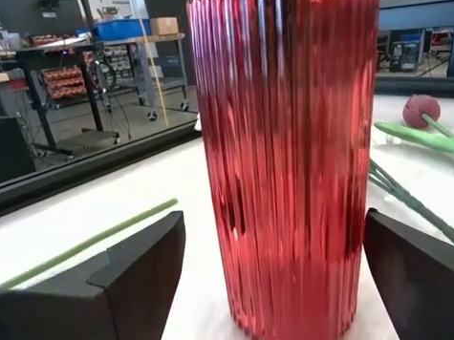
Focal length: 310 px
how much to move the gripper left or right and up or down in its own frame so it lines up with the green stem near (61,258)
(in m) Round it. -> Move 0.11 m left and 0.05 m down.
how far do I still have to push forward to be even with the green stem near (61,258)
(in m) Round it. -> About 0.04 m.
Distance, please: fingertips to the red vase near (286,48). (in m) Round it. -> It measures 0.06 m.
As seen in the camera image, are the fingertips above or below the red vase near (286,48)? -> The fingertips appear below the red vase near (286,48) in the camera image.
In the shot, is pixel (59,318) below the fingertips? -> Yes.
